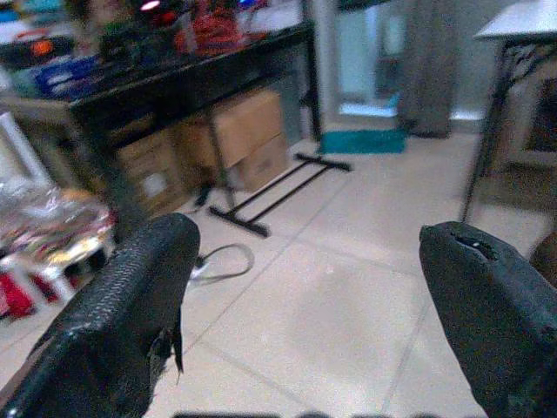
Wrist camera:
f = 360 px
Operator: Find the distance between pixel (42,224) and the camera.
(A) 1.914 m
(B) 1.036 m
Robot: B
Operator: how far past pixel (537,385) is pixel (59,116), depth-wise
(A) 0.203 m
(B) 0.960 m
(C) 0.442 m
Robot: B
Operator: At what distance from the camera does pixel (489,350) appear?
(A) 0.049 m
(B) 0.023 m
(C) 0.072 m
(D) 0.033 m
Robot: C
